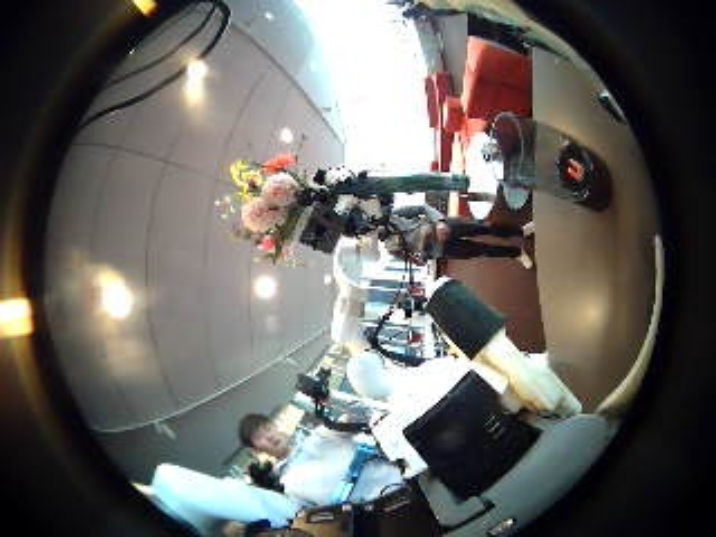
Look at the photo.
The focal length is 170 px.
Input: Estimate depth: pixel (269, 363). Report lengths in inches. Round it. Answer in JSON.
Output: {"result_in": 86}
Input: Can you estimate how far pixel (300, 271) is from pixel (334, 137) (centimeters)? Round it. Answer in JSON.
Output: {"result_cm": 324}
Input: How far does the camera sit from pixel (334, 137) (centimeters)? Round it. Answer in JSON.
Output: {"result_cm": 343}
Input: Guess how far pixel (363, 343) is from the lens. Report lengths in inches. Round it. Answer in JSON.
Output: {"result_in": 19}
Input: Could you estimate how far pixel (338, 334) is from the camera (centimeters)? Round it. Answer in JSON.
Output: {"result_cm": 46}
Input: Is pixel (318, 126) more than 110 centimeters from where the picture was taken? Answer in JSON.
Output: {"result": true}
